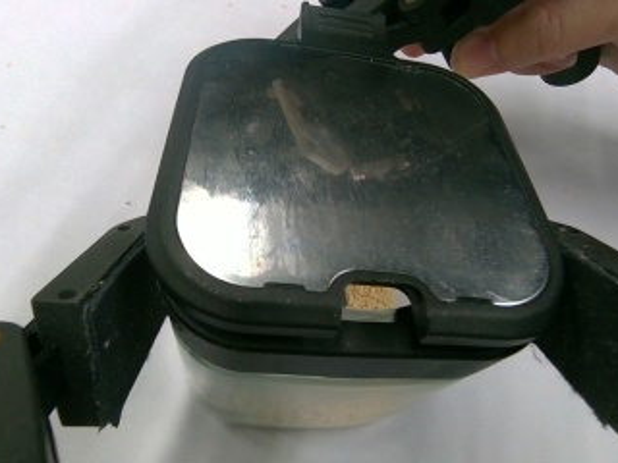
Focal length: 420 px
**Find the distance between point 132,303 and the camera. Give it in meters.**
0.076 m from the camera.

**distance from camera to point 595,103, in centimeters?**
26.8 cm, roughly.

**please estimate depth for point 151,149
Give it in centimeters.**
Around 18.6 cm.

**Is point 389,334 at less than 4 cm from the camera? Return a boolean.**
false

